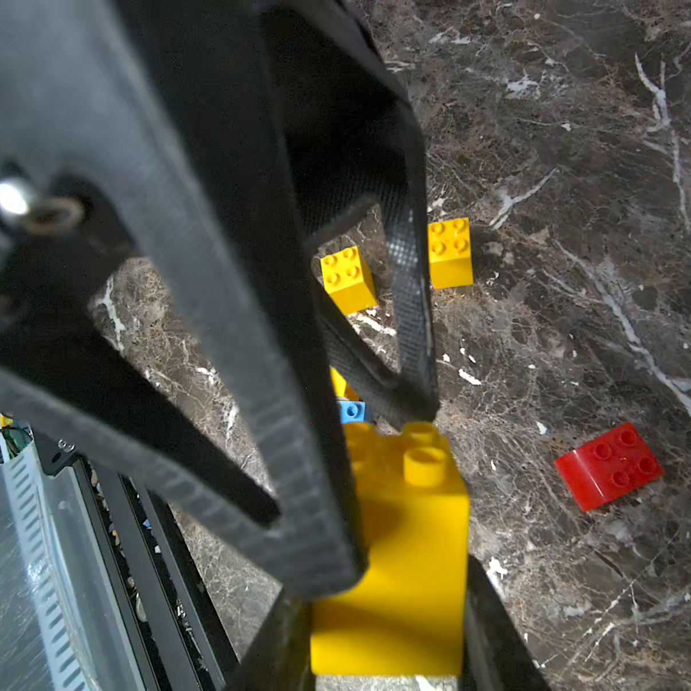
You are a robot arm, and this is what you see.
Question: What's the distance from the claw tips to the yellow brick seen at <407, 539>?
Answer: roughly 1 in

